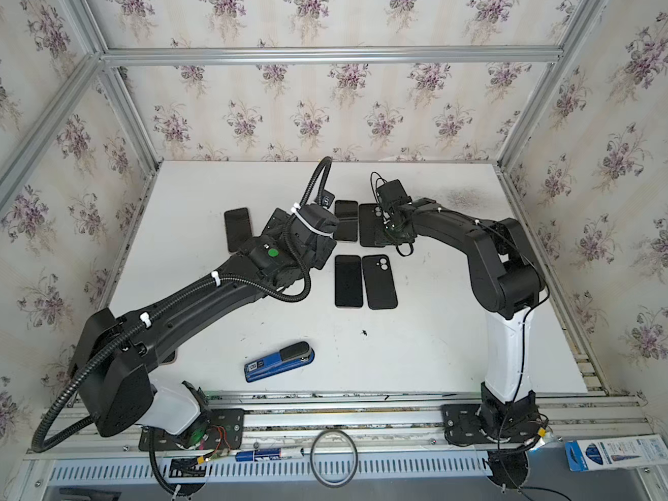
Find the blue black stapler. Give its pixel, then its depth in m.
(300, 353), 0.787 m
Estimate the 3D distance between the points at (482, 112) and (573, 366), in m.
0.727
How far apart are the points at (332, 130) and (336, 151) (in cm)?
8.5
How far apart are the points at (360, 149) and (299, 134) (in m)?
0.213
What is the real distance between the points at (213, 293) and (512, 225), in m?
0.464
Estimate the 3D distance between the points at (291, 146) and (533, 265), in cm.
83.6
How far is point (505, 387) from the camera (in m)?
0.631
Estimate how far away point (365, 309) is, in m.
0.913
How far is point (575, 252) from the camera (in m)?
0.976
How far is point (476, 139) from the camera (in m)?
1.243
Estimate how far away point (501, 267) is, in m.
0.562
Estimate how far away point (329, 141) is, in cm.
123.8
